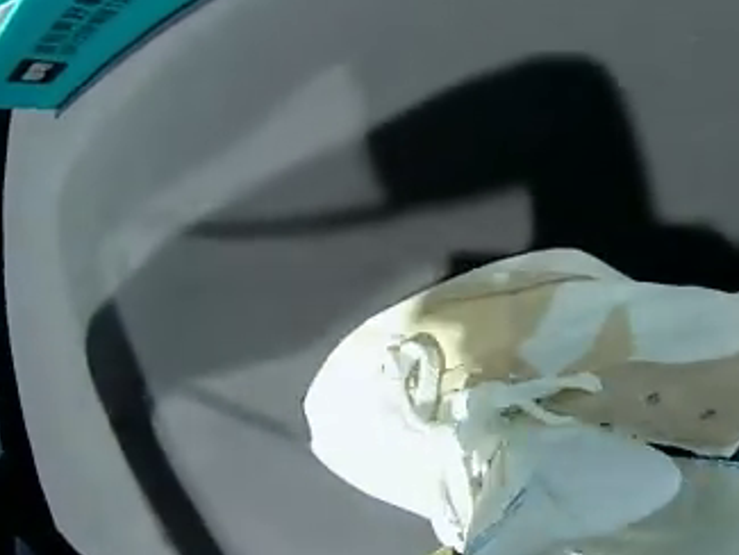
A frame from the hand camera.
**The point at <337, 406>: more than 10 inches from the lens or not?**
No

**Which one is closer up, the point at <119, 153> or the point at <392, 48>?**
point at <392, 48>

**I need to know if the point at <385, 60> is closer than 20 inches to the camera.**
Yes

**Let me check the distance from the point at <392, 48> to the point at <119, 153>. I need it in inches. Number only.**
11.0

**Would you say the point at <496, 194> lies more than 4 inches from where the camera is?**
Yes

